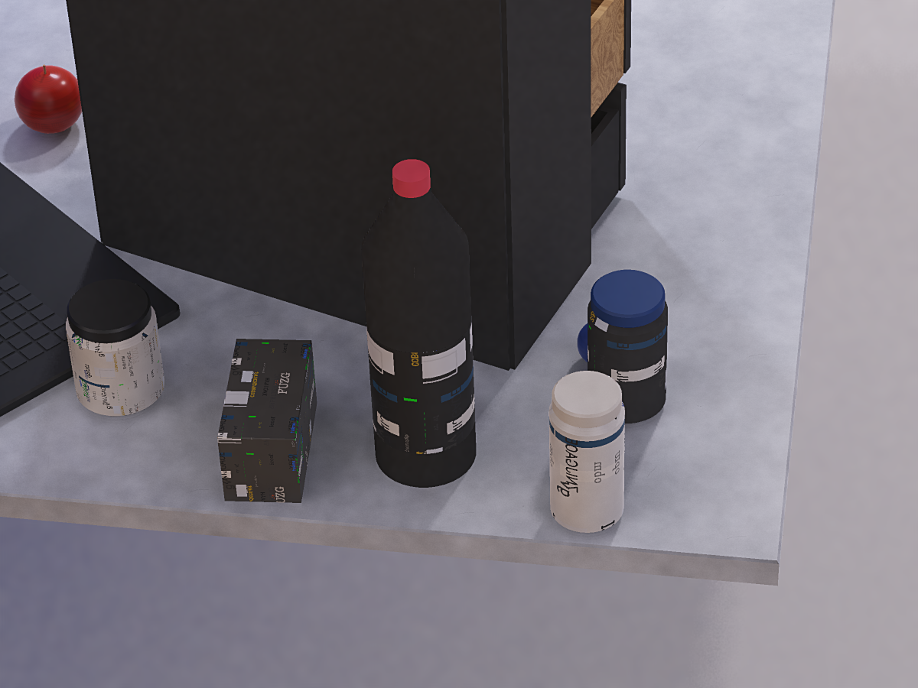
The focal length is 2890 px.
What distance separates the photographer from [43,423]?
2562 millimetres

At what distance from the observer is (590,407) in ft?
7.72

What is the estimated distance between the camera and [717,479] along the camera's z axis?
8.147 feet

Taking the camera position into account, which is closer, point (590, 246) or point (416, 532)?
point (416, 532)

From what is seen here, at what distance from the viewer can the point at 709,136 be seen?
112.04 inches

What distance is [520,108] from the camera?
242.8 centimetres

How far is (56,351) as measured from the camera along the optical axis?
261.7 centimetres

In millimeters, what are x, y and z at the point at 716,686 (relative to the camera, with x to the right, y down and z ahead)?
(311, 415, 3498)

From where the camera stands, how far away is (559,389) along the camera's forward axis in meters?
2.37

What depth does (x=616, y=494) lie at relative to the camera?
2.42m

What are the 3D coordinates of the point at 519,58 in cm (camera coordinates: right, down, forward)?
(5.0, -23.6, 239.5)

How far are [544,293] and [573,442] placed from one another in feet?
0.90

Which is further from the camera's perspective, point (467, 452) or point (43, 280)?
point (43, 280)

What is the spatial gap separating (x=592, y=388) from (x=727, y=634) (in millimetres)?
1252

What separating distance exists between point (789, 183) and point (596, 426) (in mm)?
527

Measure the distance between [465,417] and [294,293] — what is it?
0.922 feet

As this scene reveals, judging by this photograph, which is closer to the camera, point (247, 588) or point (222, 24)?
point (222, 24)
